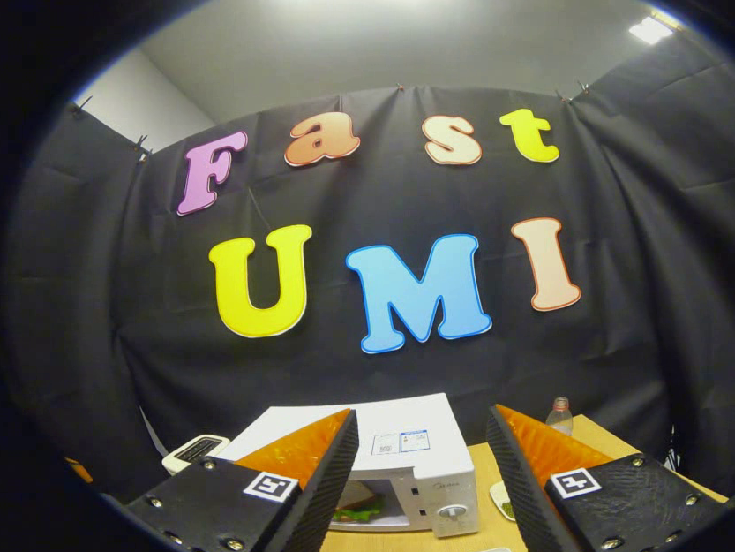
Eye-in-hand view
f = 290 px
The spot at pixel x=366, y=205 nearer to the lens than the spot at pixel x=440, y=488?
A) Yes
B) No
B)
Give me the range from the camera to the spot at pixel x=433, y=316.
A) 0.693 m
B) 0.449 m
A)
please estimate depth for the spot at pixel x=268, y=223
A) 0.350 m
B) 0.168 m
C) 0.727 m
C)
